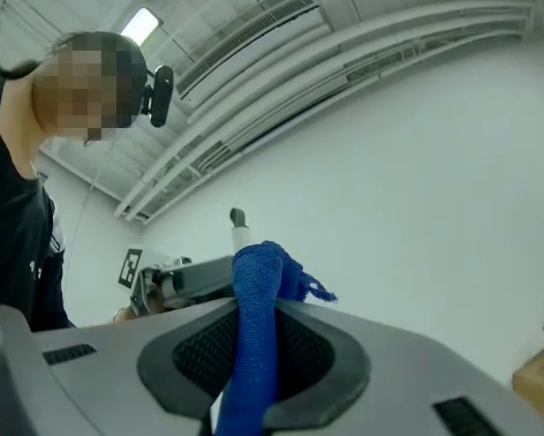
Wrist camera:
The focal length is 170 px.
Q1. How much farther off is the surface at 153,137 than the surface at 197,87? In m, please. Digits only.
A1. 0.472

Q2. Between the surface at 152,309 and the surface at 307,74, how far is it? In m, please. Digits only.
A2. 1.544

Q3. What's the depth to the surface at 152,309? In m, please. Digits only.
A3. 0.169

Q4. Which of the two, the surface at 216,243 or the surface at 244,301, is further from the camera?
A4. surface at 216,243

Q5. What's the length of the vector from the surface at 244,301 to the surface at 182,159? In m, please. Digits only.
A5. 1.794

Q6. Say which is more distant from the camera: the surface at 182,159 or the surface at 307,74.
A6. surface at 182,159

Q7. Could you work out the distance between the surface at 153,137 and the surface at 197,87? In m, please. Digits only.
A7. 0.880

